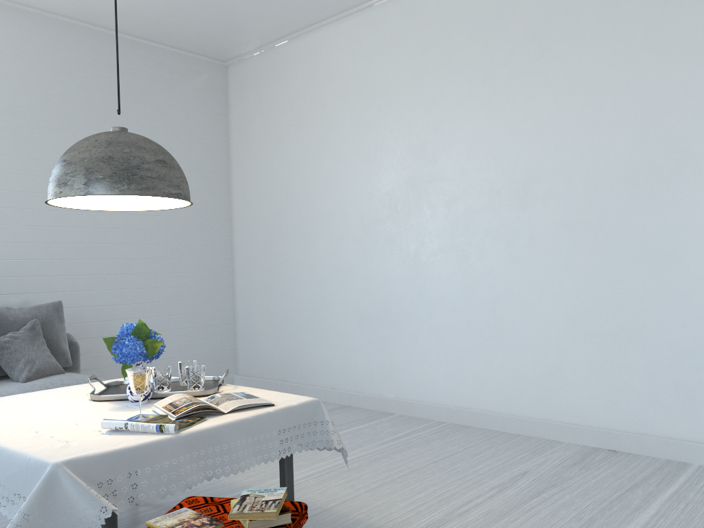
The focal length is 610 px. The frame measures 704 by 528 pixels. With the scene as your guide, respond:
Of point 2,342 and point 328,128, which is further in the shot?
point 328,128

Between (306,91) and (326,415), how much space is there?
424cm

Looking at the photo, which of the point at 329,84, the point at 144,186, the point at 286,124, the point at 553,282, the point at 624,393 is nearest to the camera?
the point at 144,186

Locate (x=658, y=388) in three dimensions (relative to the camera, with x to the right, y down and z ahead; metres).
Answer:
(1.99, 0.73, 3.95)

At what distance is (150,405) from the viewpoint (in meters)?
2.63

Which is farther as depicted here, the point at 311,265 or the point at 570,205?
the point at 311,265

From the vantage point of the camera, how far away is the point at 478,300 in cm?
482

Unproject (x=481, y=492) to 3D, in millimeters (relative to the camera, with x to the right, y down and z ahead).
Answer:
(728, 1222, 3423)

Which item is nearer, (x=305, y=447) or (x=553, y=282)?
(x=305, y=447)

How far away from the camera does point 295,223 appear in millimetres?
6228

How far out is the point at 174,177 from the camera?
2556 millimetres

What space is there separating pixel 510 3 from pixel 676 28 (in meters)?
1.23

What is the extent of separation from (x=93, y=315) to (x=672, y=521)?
16.2 feet

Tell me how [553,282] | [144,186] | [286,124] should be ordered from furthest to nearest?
1. [286,124]
2. [553,282]
3. [144,186]

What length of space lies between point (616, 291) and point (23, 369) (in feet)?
14.0

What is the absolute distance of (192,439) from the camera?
7.01 ft

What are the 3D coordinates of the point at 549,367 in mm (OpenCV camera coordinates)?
(1441, 673, 4443)

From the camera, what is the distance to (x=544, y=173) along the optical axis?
4429 millimetres

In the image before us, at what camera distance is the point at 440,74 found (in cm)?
501

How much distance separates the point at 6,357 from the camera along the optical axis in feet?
14.9

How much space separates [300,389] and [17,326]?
2.64 m

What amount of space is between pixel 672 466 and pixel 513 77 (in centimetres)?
289

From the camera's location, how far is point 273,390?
21.3 ft
